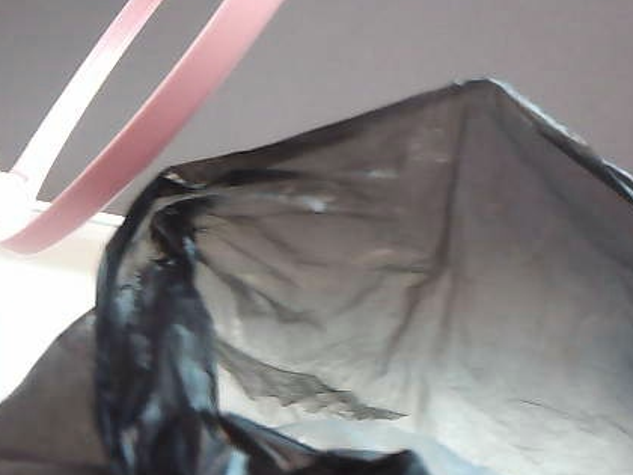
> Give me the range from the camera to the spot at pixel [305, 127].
About 25.6 inches
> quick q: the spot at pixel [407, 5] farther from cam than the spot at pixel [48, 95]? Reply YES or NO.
NO
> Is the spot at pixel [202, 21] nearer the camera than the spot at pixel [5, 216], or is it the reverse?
The spot at pixel [5, 216]
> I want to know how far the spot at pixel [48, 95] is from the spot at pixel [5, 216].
About 18.4 inches
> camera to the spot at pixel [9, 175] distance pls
About 14.2 inches
